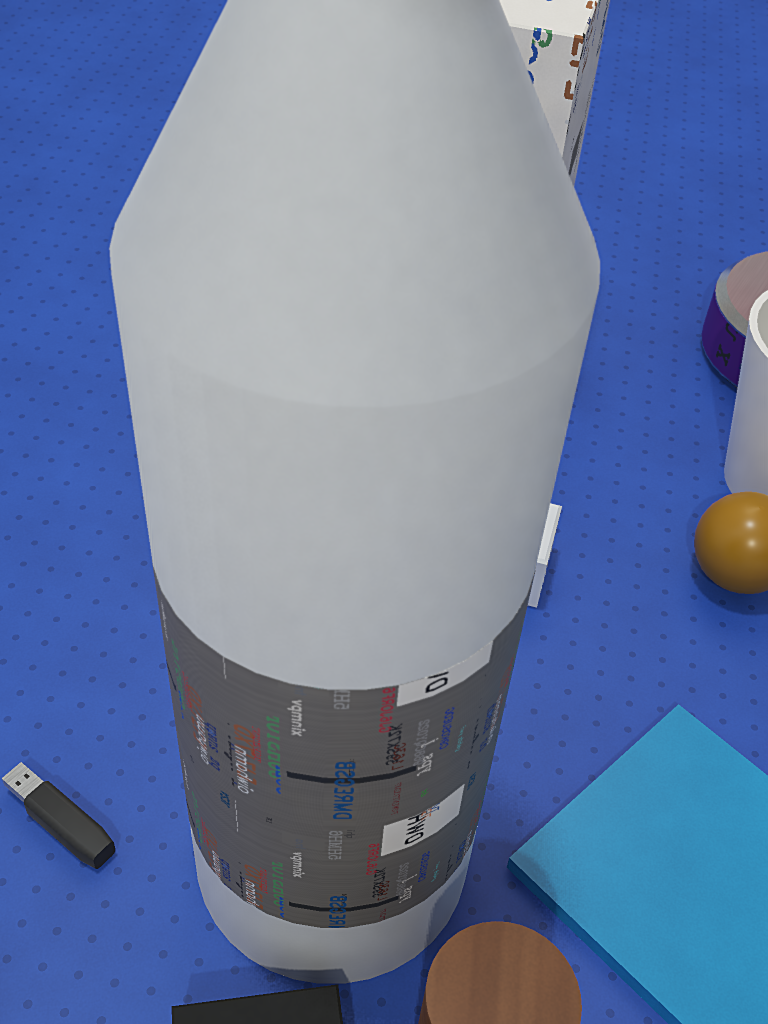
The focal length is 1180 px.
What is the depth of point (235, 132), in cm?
17.6
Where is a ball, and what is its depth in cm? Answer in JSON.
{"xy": [735, 542], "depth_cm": 44.0}
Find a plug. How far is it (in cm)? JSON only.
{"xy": [60, 817], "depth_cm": 37.4}
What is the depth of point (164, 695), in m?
0.419
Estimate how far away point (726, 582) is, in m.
0.449
